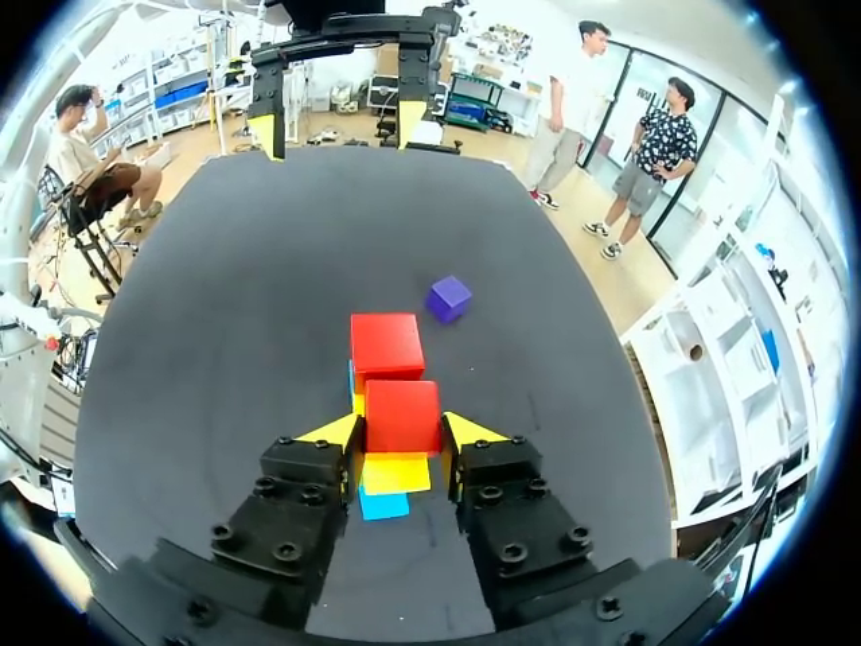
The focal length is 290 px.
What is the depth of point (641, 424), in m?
0.23
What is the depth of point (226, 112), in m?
2.56
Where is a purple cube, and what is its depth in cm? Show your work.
Pixel: (450, 296)
Edge pixels: (434, 312), (463, 284)
Size in the image = sqrt((463 - 434)**2 + (312 - 284)**2) = 40 px
Real size ~ 3.9 cm
Distance from the camera = focal length * real size / size in the image = 290 * 3.9 / 40 = 28.3 cm
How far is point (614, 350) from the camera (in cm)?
29.0
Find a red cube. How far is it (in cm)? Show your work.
Pixel: (401, 409)
Edge pixels: (366, 416), (440, 416)
Size in the image = 440 - 366 = 74 px
Real size ~ 2.7 cm
Distance from the camera = focal length * real size / size in the image = 290 * 2.7 / 74 = 10.6 cm
